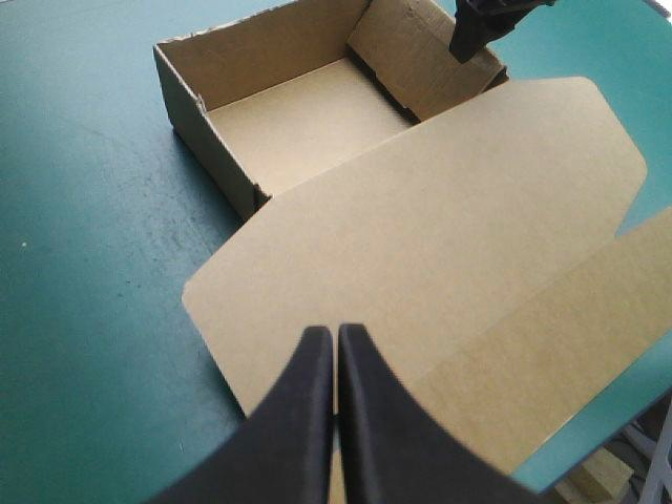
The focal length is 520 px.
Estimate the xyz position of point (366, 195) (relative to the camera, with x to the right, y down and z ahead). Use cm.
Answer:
(3.0, -2.6, 43.6)

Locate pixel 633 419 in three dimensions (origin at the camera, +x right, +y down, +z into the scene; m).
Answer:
(0.260, 0.167, 0.452)

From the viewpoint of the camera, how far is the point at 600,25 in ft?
2.443

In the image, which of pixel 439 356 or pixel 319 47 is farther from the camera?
pixel 319 47

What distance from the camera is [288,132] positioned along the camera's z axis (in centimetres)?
57.5

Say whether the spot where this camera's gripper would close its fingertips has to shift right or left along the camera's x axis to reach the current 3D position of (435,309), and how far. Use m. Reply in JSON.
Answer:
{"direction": "right", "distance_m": 0.081}

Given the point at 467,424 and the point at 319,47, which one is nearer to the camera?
the point at 467,424

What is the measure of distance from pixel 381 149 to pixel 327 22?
202 mm

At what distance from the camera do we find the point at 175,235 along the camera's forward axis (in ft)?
1.621

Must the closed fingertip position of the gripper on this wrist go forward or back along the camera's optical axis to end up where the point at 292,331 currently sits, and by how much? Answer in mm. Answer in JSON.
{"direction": "forward", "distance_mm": 263}

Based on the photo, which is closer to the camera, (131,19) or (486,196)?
(486,196)

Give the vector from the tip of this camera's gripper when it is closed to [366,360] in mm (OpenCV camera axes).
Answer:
(5, -6, -23)

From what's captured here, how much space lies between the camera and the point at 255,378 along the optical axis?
1.195 ft

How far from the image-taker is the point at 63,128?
1.799 feet

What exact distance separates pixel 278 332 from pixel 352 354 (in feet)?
0.945

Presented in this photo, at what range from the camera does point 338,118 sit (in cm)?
59.5

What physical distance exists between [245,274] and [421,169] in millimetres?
181

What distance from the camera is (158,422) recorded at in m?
0.404

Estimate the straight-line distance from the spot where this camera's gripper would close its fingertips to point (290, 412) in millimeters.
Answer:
40

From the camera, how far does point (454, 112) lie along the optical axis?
0.486 metres

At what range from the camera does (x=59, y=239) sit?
0.479 m

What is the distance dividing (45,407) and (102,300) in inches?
3.64

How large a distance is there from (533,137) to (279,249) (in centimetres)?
27.4

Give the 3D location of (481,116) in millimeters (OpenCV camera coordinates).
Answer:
(141, -104, 493)

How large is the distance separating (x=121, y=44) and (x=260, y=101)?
186 mm
